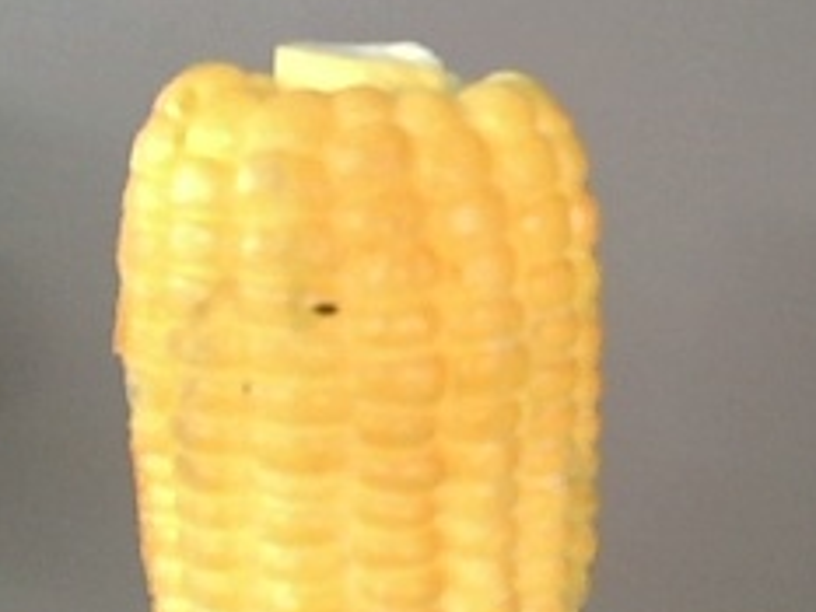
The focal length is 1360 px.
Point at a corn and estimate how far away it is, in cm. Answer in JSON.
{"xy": [358, 333], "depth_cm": 11.4}
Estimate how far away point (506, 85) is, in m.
0.13
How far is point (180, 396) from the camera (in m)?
0.12
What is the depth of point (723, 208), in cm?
45.8
